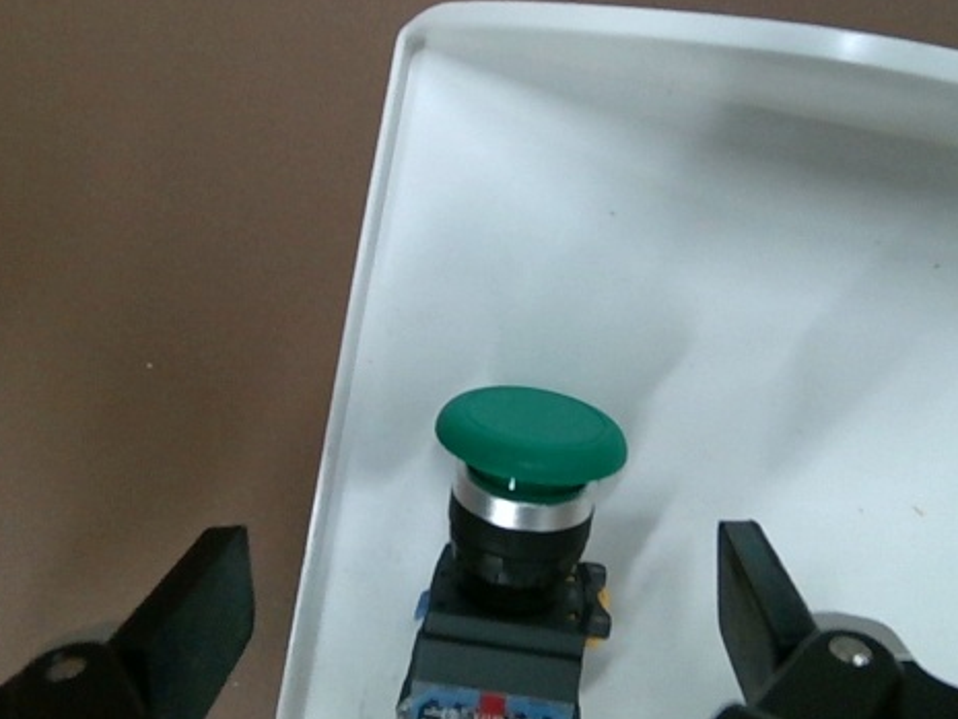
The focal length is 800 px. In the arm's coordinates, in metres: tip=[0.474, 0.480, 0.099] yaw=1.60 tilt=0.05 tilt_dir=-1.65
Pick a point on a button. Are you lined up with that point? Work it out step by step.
Button: pixel (528, 462)
Where the gripper would land: (483, 538)
Gap right in the picture ≈ 0.010 m
Gap up in the picture ≈ 0.023 m
Picture right, in the arm's axes = (cos(yaw), sin(yaw)) = (cos(1.60), sin(1.60)) = (-0.029, 1.000)
Picture up, in the arm's axes = (-sin(yaw), cos(yaw)) = (-1.000, -0.029)
Move = gap right × picture right + gap up × picture up = 0.010 × (-0.029, 1.000) + 0.023 × (-1.000, -0.029) = (-0.023, 0.009) m
New position = tip + move = (0.474, 0.480) + (-0.023, 0.009) = (0.451, 0.489) m
Distance to move = √((-0.023)² + 0.009²) = 0.025 m
Lined up (within 0.02 m)? 0.025 ≥ 0.02, so no
